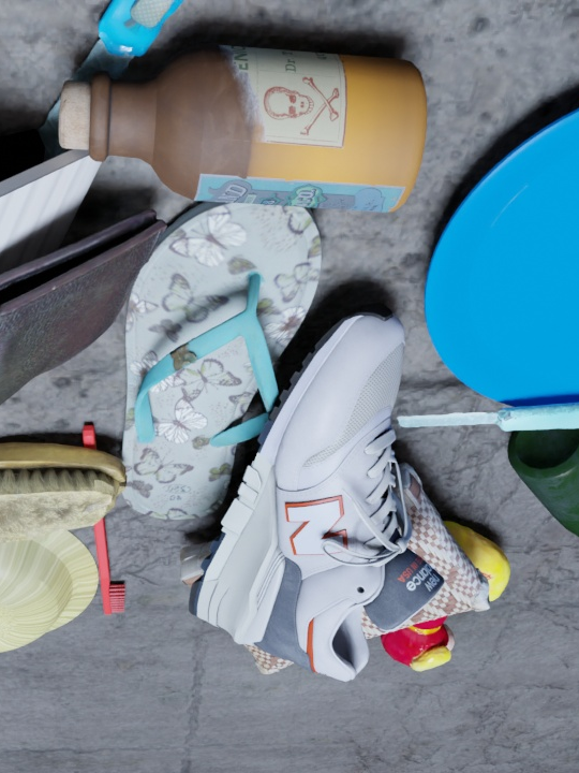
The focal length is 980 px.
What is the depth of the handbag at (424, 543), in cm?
68.4
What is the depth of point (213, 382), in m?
0.55
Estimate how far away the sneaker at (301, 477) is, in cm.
57.6
